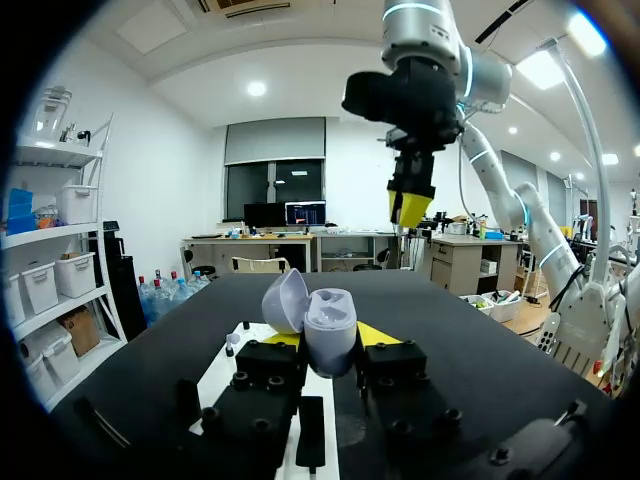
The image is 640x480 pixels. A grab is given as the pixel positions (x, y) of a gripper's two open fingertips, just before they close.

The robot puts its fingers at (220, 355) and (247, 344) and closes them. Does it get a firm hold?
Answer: Yes

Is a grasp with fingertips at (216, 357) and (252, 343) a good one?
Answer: Yes

